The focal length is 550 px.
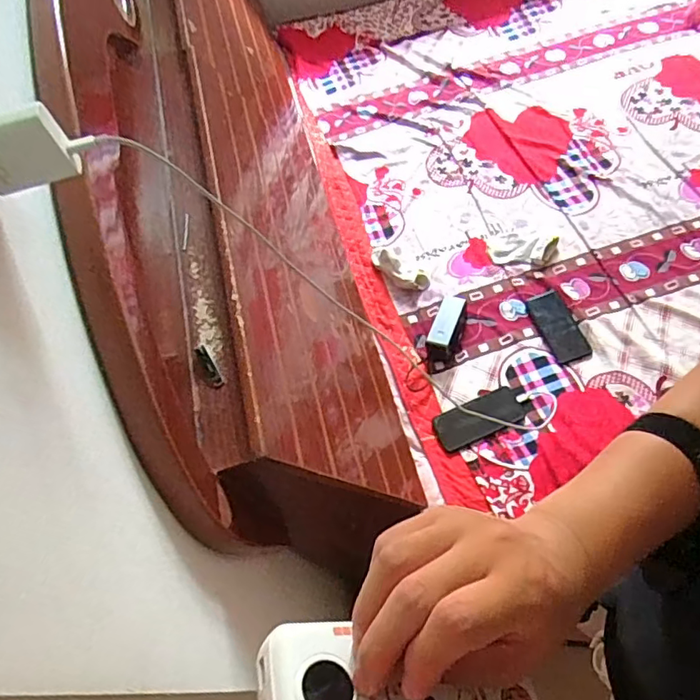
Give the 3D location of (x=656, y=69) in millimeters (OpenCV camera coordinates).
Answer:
(857, -777, 1427)

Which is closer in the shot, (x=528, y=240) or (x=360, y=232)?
(x=528, y=240)

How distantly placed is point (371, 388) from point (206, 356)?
380mm

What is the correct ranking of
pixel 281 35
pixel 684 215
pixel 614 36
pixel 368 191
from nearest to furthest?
pixel 684 215, pixel 368 191, pixel 614 36, pixel 281 35

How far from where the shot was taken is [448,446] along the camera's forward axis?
3.191 ft

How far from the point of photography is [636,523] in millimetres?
282

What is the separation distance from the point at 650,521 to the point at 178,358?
1.926 feet

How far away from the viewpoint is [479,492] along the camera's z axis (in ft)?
2.990

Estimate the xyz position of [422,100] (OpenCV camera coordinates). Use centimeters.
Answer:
(21.7, -69.0, 154.4)

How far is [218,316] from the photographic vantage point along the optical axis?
76.0 centimetres

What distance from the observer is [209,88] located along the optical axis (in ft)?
3.660

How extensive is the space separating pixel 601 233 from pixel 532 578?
1.121 meters

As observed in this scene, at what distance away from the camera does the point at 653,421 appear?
12.91 inches

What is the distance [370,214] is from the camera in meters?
1.335

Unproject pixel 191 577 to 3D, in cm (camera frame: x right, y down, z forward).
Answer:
(-15.0, 22.8, 57.5)

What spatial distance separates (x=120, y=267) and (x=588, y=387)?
0.787 m

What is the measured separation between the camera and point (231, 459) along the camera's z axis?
0.645 m

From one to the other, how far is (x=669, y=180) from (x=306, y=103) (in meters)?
0.987

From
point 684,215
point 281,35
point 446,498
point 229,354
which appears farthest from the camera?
point 281,35

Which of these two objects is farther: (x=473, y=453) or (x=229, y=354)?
(x=473, y=453)

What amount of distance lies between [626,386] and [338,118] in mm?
1062

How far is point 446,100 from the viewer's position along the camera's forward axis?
1.522m

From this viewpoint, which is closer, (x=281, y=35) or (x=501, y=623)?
(x=501, y=623)
